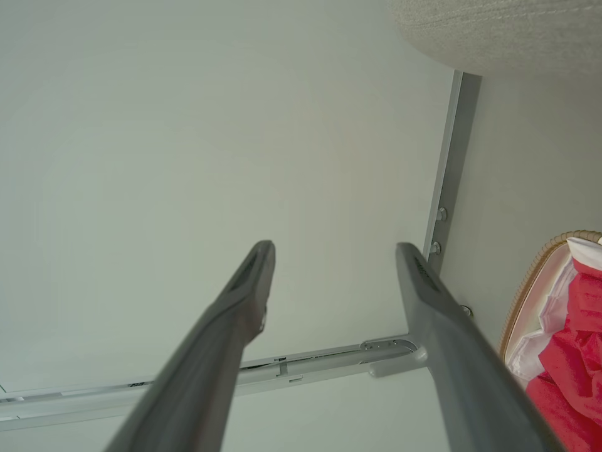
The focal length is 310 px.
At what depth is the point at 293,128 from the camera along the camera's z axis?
0.626 m

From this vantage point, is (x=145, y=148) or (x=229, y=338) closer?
(x=229, y=338)

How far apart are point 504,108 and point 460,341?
673 mm

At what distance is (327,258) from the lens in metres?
0.785

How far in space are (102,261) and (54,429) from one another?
1.454 feet

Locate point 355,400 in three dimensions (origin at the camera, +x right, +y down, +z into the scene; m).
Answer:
(0.136, 0.433, 0.747)

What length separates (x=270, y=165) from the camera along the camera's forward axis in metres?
0.659

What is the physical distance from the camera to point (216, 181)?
0.663 meters

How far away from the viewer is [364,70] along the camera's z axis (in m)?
0.583

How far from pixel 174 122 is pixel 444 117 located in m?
0.555

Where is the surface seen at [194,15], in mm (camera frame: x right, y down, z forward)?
(-182, -358, 524)

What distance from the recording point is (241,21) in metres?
0.533

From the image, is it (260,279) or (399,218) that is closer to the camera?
(260,279)

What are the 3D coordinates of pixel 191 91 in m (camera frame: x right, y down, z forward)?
(-0.202, -0.250, 0.580)

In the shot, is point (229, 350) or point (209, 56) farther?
point (209, 56)

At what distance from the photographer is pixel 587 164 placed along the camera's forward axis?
0.414 m

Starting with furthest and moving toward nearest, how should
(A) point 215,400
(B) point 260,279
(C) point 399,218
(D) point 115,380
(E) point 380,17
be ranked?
(D) point 115,380 > (C) point 399,218 > (E) point 380,17 > (B) point 260,279 > (A) point 215,400

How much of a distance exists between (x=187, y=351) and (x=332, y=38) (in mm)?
616

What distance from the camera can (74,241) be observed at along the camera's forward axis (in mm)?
681

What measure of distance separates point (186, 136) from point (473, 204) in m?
0.648

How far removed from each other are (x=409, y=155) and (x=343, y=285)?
37.8 centimetres

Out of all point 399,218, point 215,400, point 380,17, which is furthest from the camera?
point 399,218

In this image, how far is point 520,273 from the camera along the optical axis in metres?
0.567
